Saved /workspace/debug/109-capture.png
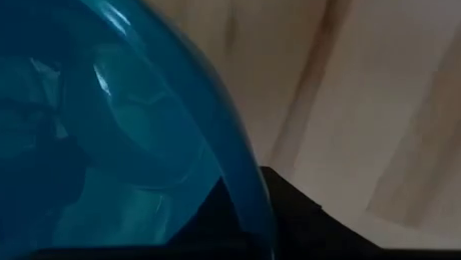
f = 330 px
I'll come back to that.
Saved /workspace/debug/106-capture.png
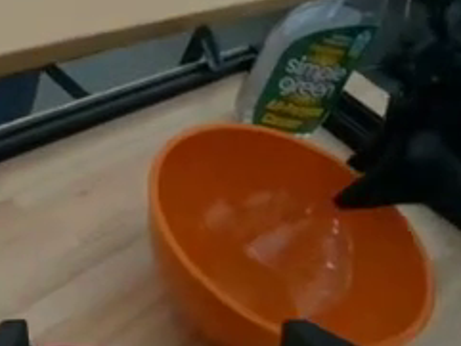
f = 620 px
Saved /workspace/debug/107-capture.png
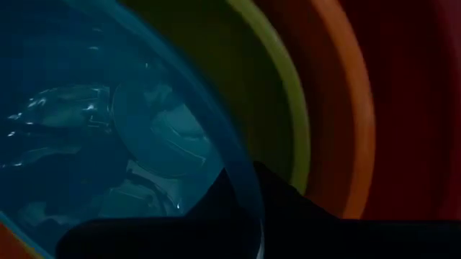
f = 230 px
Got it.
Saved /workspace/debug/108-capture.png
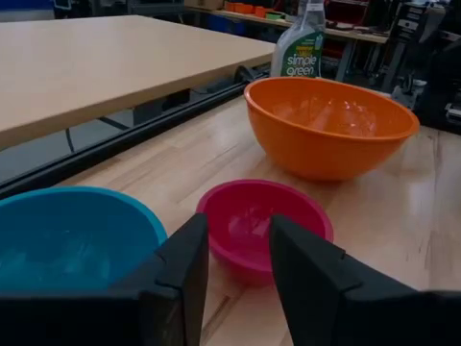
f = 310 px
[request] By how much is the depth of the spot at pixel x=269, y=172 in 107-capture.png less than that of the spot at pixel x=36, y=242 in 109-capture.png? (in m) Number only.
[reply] 0.058
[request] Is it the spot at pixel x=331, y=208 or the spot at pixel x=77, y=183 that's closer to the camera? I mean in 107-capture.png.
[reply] spot at pixel x=331, y=208
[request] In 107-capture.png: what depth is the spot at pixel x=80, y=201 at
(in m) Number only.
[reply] 0.150
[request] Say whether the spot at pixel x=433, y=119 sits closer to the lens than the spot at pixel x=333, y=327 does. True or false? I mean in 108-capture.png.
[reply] false
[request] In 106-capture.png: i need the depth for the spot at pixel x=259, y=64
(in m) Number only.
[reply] 0.700
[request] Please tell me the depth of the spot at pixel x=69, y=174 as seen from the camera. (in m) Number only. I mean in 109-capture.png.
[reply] 0.151
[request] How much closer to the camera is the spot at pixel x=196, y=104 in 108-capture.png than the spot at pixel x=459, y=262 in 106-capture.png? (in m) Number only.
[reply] 0.130
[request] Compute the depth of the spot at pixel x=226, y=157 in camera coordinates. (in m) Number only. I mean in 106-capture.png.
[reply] 0.532
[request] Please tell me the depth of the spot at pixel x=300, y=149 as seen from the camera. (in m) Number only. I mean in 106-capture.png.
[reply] 0.554
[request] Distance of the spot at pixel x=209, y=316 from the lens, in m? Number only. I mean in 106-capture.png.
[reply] 0.401
